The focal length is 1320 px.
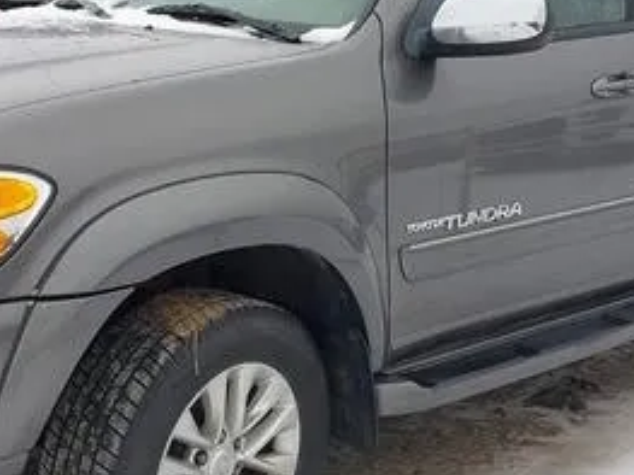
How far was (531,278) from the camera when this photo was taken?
370cm

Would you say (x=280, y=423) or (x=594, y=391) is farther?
(x=594, y=391)

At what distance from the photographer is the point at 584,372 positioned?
487 centimetres

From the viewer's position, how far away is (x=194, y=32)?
3435mm

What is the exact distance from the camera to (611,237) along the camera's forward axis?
3897 millimetres

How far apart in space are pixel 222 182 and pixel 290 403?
59 centimetres

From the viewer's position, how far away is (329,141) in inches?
123

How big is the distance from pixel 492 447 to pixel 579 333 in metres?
0.53

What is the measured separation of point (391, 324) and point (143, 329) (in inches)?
29.2

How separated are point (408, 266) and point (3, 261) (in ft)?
3.65

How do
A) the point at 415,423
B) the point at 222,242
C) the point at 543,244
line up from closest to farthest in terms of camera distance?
1. the point at 222,242
2. the point at 543,244
3. the point at 415,423

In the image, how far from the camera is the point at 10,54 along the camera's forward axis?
320 cm

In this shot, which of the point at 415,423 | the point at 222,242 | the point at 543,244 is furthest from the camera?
the point at 415,423

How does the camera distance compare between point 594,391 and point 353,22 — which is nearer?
point 353,22

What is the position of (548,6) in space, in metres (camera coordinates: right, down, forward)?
(0.62, -0.62, 3.49)

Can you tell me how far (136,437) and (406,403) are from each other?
0.83 meters

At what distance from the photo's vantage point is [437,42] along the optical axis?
3281 millimetres

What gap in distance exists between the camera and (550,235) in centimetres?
369

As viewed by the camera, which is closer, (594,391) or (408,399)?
(408,399)

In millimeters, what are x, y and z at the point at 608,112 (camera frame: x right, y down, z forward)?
(841, -361, 3779)

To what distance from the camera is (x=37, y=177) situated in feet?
8.79

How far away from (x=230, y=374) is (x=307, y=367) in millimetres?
239

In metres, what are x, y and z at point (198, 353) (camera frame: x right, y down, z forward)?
(-0.26, 0.25, 2.89)
